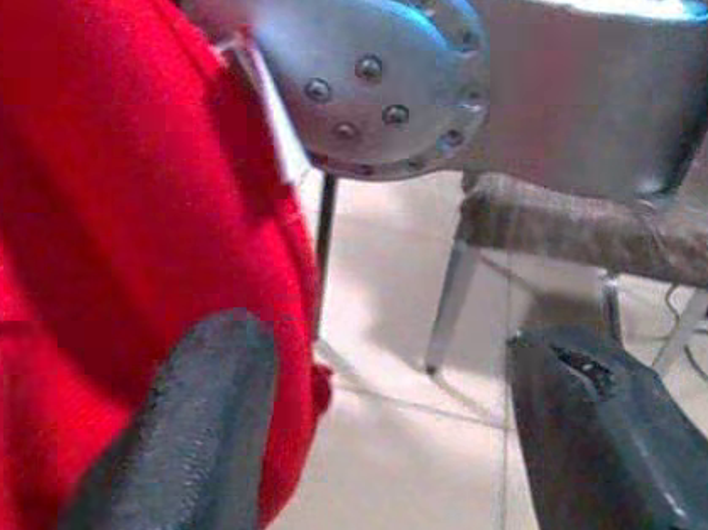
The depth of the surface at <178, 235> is 12.1 centimeters.
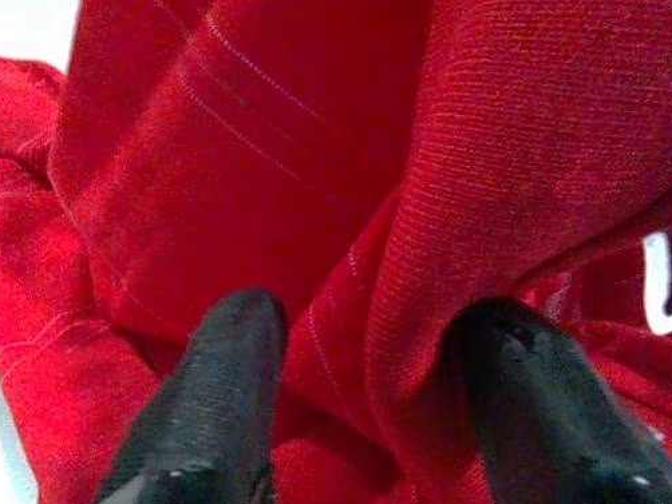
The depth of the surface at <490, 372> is 7.7 centimeters.
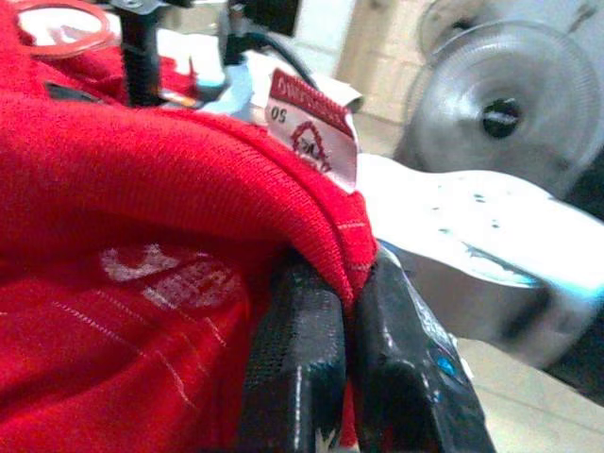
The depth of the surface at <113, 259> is 10.2 centimeters.
